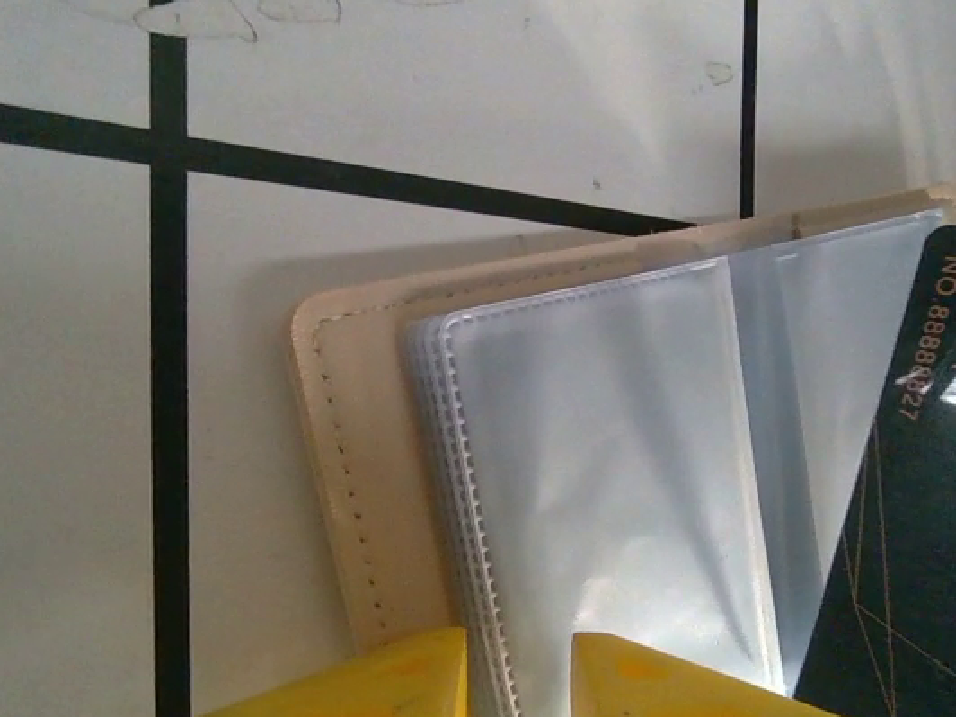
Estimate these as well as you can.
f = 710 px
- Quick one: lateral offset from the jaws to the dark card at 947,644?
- Right: 7.2 cm
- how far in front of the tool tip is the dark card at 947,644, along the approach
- Roughly 1.9 cm
